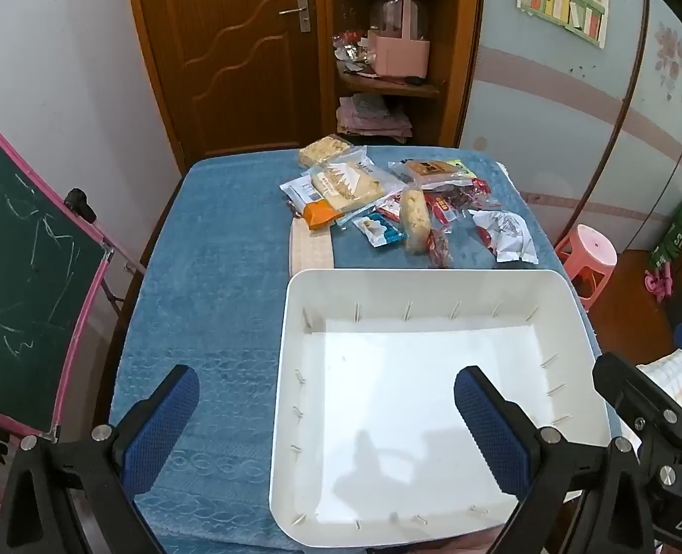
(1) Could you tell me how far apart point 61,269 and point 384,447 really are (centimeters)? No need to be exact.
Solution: 71 cm
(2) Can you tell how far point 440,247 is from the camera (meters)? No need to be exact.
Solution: 0.39 m
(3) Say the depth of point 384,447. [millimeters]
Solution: 269 mm
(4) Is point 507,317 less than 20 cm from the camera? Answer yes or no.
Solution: no
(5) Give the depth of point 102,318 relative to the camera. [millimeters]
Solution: 882 mm
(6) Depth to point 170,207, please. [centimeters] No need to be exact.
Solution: 142 cm
